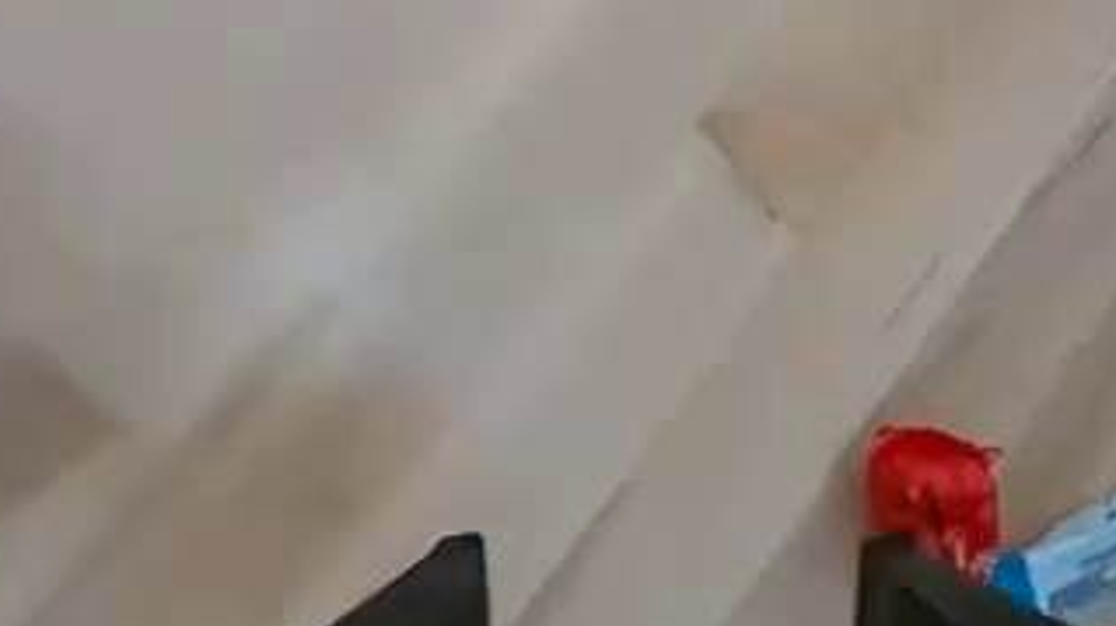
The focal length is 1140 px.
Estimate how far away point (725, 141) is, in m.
0.288
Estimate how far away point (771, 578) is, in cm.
29.7
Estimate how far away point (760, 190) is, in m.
0.292
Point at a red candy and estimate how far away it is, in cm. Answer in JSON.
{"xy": [932, 470], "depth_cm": 29.0}
